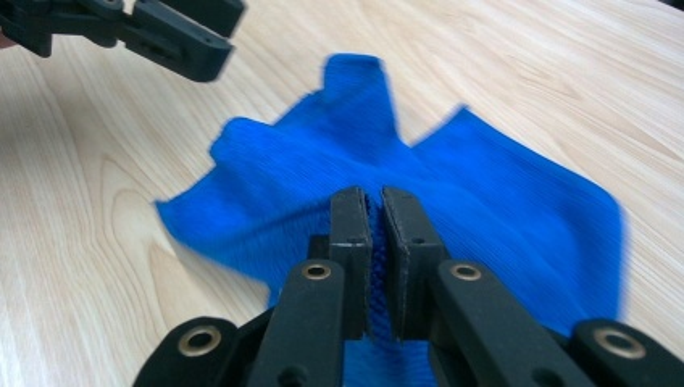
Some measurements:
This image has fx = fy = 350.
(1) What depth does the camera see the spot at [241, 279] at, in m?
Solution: 0.167 meters
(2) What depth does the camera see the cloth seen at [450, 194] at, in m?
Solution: 0.162 meters
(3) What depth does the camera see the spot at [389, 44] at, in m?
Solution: 0.276 meters
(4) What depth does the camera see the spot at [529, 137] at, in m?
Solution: 0.225 meters
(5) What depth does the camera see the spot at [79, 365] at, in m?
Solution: 0.144 meters
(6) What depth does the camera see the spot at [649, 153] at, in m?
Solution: 0.220 meters
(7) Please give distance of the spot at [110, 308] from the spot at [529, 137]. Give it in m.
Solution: 0.251 meters
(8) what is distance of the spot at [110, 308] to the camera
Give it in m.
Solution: 0.157 meters
